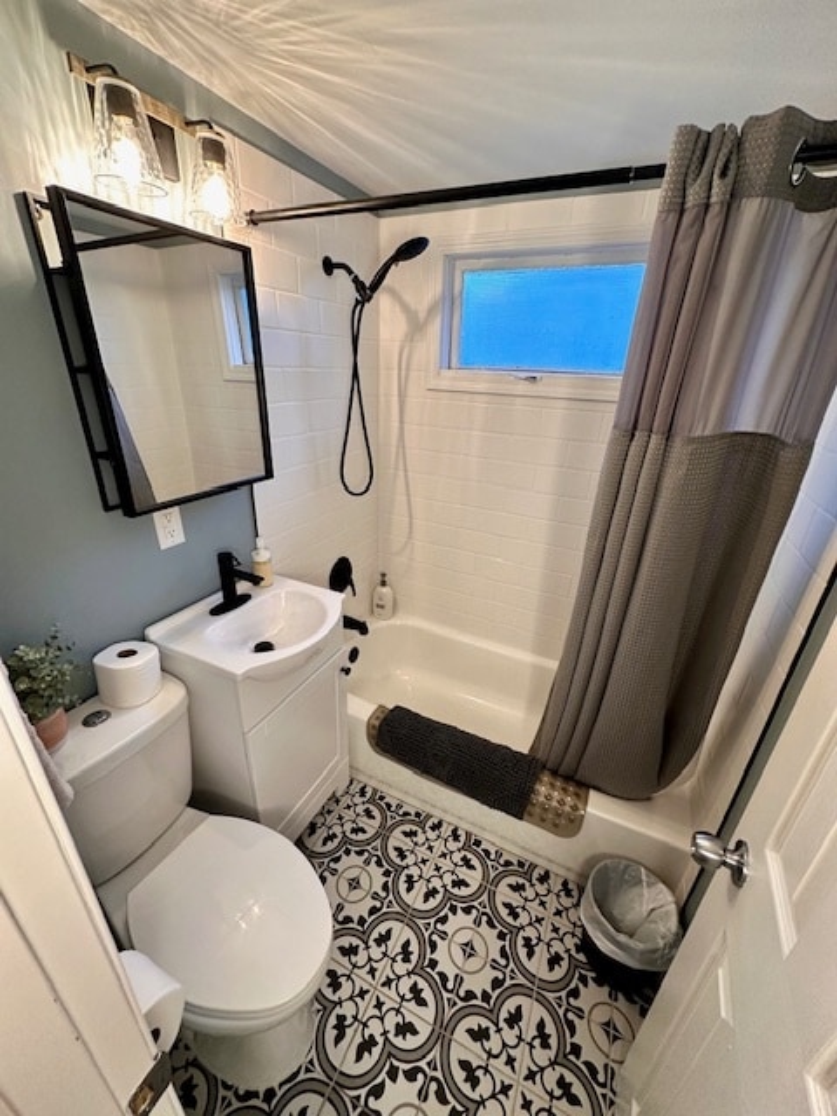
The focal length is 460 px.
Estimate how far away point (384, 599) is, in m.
2.42
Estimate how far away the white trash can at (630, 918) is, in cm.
132.0
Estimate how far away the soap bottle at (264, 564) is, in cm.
151.6
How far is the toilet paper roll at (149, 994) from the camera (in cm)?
73.9
